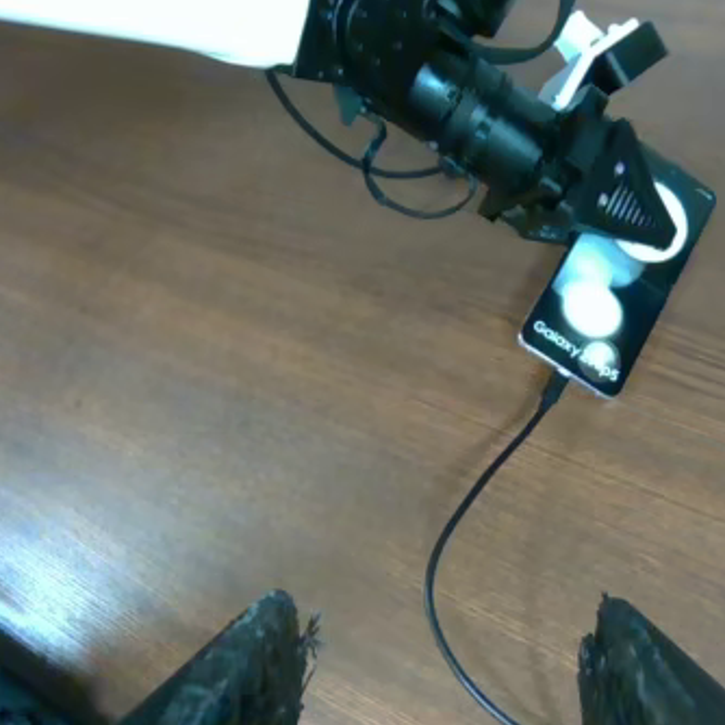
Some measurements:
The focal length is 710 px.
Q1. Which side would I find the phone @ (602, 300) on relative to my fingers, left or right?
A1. right

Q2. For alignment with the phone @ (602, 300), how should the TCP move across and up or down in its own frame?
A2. right 0.092 m and down 0.070 m

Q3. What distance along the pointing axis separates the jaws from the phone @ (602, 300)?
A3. about 0.346 m

